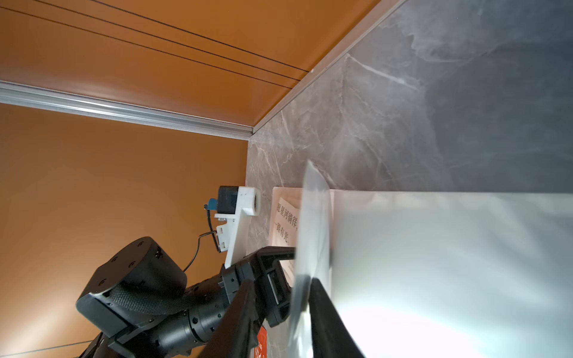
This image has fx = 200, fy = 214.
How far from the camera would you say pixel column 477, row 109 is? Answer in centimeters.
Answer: approximately 12.7 cm
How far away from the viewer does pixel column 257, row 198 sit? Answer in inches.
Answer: approximately 9.7 in
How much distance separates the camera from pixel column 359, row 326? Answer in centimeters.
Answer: approximately 17.1 cm
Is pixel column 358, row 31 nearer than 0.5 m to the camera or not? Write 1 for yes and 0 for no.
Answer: 1
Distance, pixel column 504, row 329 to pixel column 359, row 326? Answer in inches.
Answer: approximately 3.8 in
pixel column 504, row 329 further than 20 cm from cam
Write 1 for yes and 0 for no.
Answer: 0
